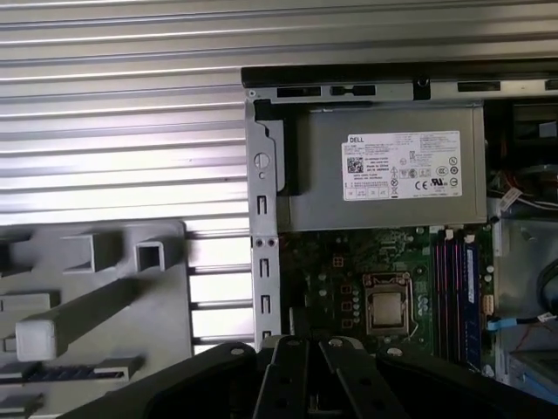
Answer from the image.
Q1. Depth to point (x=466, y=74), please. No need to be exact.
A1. Maybe 8 in.

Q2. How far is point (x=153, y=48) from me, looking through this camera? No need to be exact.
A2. 15 in.

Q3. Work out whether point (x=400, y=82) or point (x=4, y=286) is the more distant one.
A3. Point (x=4, y=286) is deeper.

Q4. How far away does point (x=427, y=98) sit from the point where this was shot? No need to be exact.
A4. It's 8 in away.

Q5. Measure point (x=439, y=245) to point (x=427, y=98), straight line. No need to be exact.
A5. Looks like 8 in.

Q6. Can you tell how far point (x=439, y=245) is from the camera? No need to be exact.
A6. I'd say 14 in.

